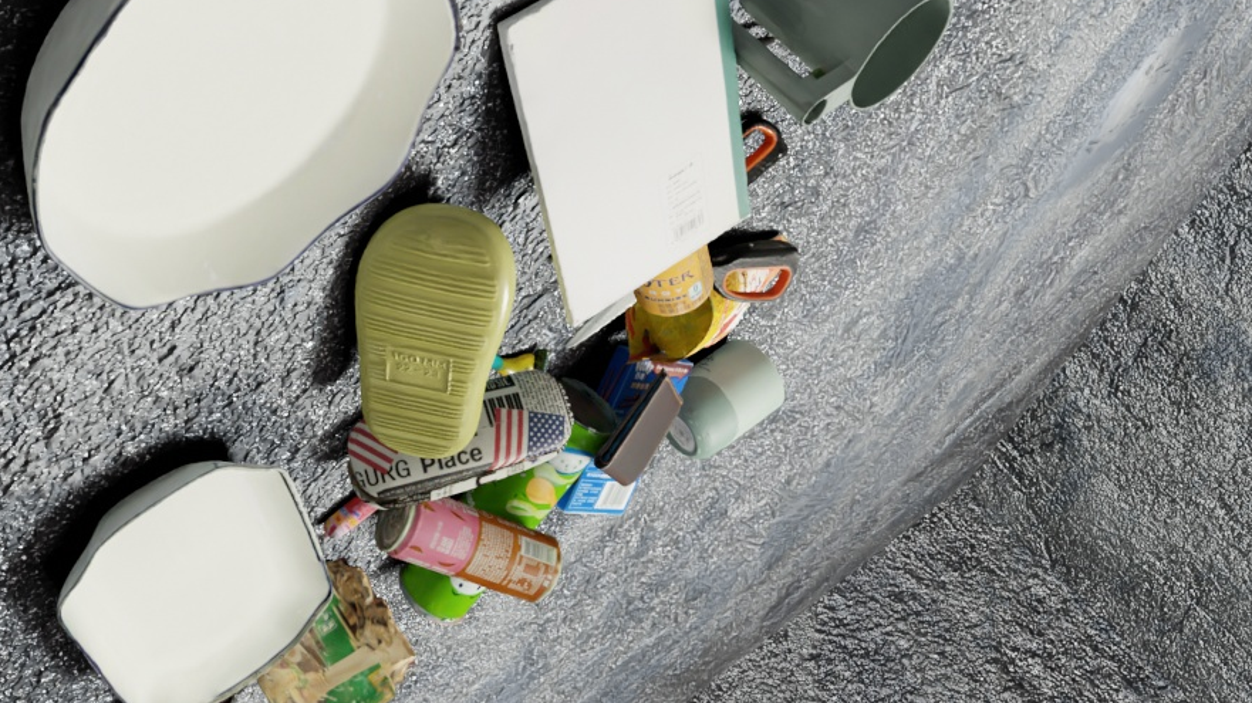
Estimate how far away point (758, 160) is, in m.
0.954
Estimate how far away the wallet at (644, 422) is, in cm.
109.2
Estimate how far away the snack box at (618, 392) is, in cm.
115.5
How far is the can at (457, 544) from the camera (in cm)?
103.6
